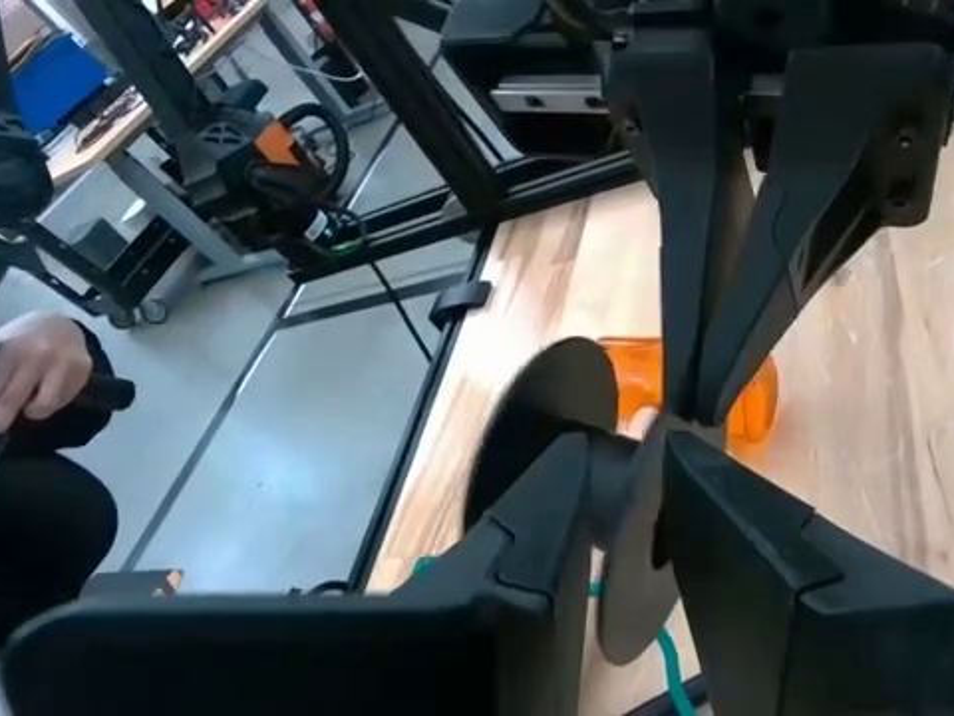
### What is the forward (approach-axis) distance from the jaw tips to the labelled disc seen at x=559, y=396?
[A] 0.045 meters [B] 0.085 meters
[A] 0.045 meters

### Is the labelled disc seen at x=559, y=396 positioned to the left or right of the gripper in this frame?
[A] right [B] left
[B] left

